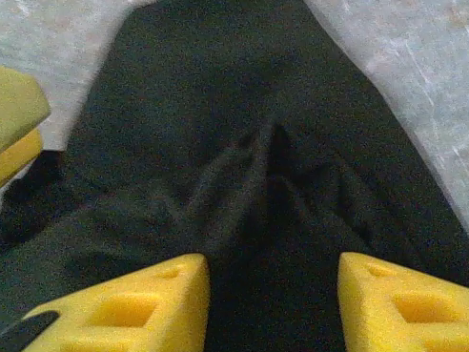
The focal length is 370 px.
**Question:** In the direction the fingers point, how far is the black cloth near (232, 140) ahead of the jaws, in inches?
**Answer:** Around 1.9 in to go.

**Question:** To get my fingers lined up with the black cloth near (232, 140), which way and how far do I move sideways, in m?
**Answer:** Estimate: 0.015 m left.

